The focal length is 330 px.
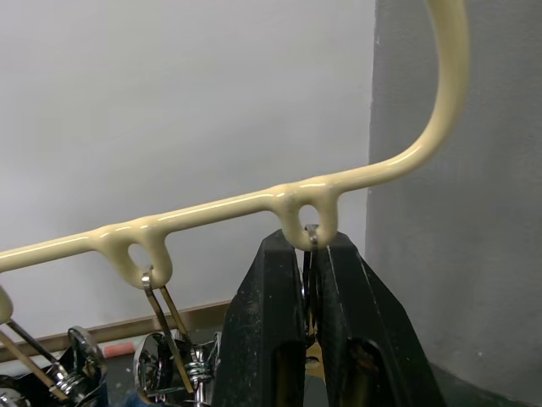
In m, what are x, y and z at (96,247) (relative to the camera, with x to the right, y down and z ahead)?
(-0.044, 0.011, 0.080)

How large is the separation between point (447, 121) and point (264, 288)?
54 mm

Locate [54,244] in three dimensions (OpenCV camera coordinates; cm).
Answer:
(-5.4, 1.0, 8.0)

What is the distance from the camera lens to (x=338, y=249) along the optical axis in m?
0.078

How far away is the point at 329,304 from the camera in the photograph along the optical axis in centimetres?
7.1

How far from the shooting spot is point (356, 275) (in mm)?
72

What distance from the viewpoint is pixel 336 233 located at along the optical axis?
0.082 m

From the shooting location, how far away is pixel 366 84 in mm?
807

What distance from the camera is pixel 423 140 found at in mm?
74

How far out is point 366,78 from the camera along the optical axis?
2.626ft

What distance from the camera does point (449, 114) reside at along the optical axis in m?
0.072

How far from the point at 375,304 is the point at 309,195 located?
1.07 inches

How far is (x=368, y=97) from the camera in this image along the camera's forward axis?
2.710ft

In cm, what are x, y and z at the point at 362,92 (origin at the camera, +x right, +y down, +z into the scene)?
(21.9, -27.1, 81.5)

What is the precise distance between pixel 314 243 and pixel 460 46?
5.5 centimetres
